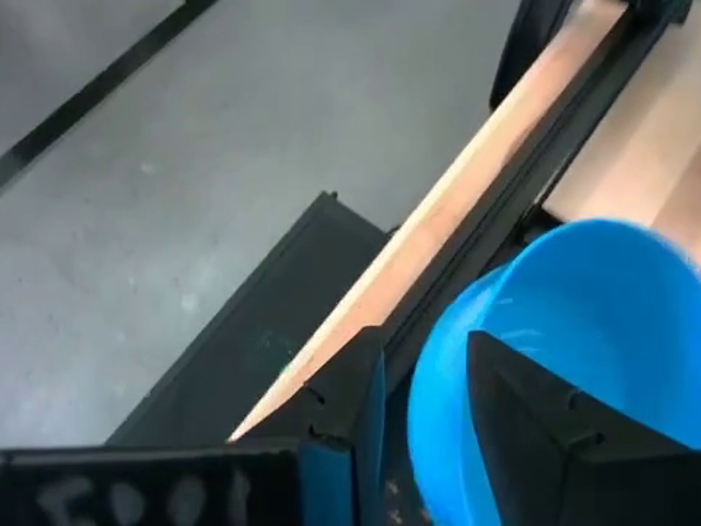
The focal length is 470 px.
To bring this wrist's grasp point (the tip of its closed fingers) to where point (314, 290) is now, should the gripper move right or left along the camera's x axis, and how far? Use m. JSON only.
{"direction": "left", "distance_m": 0.059}

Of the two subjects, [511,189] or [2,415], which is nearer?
[511,189]

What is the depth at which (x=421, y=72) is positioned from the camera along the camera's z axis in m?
1.28

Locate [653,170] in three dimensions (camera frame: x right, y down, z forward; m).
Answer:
(0.153, -0.047, 0.227)

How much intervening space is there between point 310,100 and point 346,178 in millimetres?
265

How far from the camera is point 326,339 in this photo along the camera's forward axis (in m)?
0.21

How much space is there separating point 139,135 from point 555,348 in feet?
4.33

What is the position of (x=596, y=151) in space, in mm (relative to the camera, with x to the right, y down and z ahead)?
(126, -57, 232)

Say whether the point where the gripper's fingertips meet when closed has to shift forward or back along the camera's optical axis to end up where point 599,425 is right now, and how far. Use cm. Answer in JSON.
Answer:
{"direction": "back", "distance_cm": 4.7}

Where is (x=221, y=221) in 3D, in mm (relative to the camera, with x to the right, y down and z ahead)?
(-310, -100, 1172)

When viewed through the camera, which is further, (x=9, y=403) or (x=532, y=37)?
(x=9, y=403)

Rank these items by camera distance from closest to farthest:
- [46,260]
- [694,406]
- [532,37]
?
[694,406] → [532,37] → [46,260]

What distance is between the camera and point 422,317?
7.62 inches

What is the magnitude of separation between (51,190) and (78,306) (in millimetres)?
328

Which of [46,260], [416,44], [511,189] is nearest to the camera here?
[511,189]

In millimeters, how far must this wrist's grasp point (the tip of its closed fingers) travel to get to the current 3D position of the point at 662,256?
107

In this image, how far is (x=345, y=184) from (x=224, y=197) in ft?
0.99

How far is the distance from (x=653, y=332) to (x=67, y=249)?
1283 mm

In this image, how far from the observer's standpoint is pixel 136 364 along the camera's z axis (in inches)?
41.99

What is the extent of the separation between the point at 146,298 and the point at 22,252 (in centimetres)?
34.4

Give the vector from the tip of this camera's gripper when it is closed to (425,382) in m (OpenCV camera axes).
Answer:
(0.006, 0.020, 0.048)

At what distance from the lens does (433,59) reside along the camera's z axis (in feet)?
4.26

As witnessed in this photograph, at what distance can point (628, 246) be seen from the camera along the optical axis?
0.16m

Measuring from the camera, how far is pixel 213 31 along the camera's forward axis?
4.570 ft

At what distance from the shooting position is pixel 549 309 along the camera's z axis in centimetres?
18.1

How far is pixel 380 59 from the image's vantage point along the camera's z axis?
131.3 centimetres

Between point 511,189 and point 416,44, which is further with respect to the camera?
point 416,44
